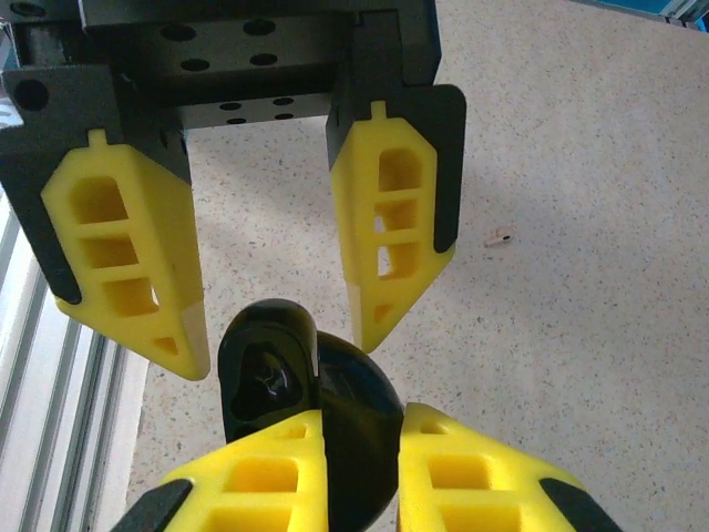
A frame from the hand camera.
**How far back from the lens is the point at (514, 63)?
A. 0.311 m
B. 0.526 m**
B.

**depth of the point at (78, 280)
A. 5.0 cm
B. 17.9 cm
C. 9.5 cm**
C.

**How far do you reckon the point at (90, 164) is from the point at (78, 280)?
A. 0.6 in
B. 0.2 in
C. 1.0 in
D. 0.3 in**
C.

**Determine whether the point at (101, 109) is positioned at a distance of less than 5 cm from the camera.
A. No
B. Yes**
A.

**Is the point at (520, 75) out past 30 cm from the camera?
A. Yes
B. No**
A.

